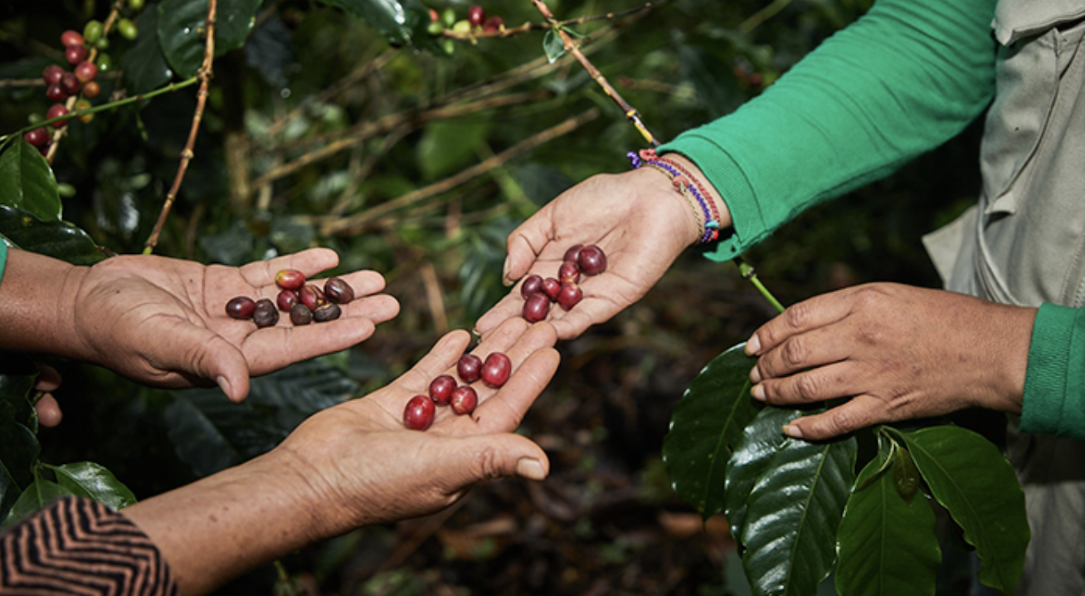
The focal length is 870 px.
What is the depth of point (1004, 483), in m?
0.405
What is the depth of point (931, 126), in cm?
53.4
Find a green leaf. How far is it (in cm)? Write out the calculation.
Pixel: (708, 429)
Edge pixels: (689, 503), (735, 346)
Apparent size = sqrt((735 - 689)^2 + (503 - 346)^2) = 164 px
True size: about 8.7 cm
Depth = focal length * true size / apparent size = 870 * 8.7 / 164 = 46.2 cm
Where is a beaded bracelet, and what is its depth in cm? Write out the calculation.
Pixel: (682, 187)
Edge pixels: (644, 150), (718, 239)
Apparent size = sqrt((718 - 644)^2 + (239 - 150)^2) = 116 px
True size: about 6.7 cm
Depth = focal length * true size / apparent size = 870 * 6.7 / 116 = 50.2 cm
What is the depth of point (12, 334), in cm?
43.3
